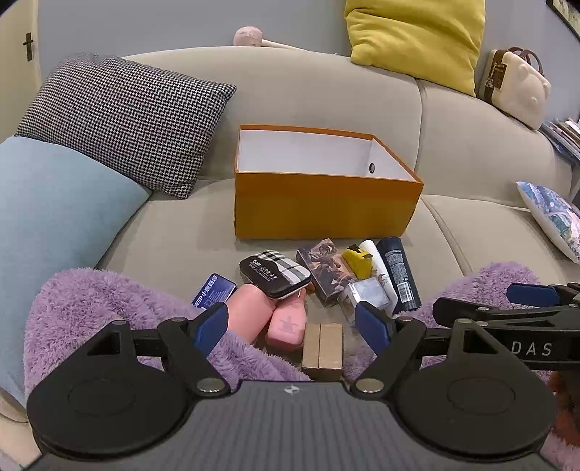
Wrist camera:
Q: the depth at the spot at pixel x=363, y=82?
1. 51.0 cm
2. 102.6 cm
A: 1
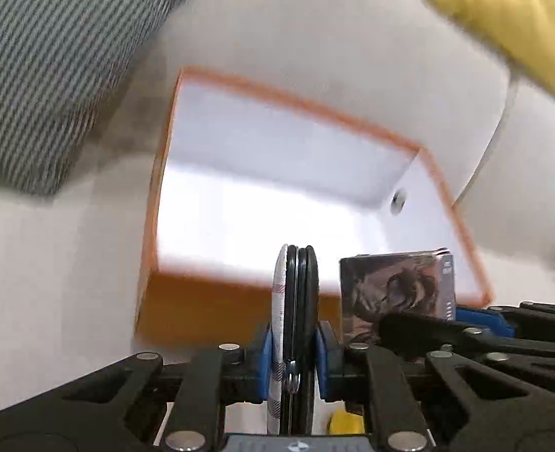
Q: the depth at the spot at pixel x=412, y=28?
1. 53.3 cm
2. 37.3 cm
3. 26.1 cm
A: 2
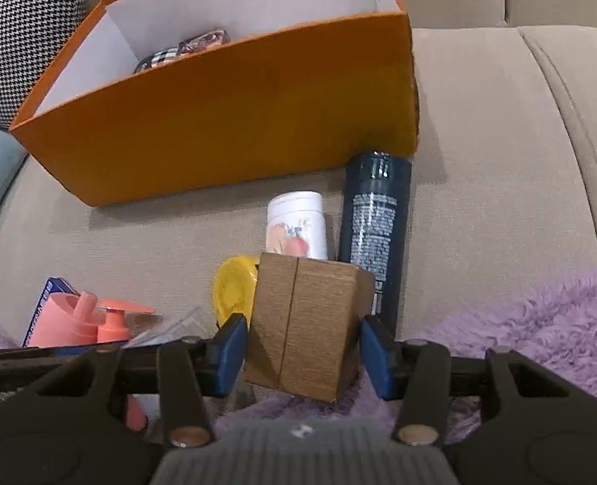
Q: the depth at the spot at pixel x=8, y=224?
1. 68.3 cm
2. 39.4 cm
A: 2
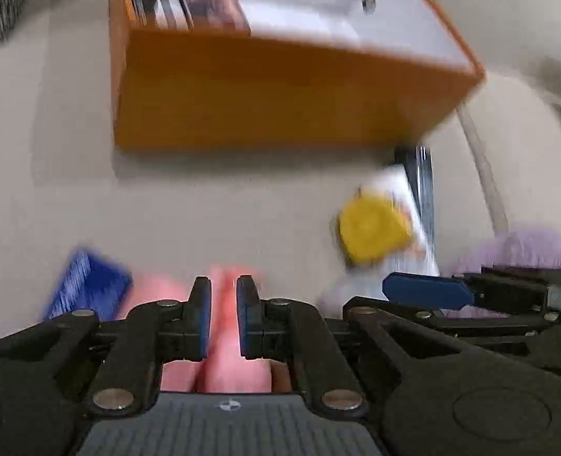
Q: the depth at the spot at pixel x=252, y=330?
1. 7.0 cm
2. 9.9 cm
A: 2
